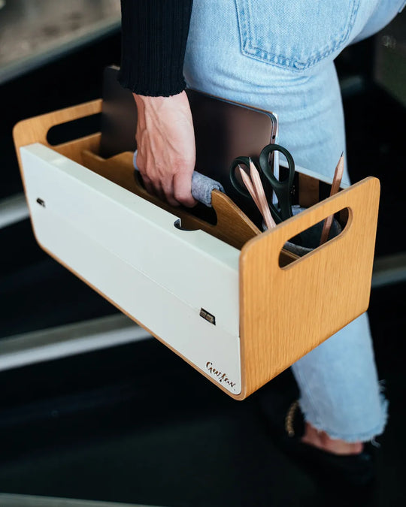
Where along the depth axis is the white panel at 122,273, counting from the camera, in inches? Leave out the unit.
44.2
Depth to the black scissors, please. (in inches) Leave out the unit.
40.0
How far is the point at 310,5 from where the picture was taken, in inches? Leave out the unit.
40.9
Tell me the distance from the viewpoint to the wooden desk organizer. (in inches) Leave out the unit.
37.4
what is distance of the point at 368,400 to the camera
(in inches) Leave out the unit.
53.5
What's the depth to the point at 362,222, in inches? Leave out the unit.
39.7
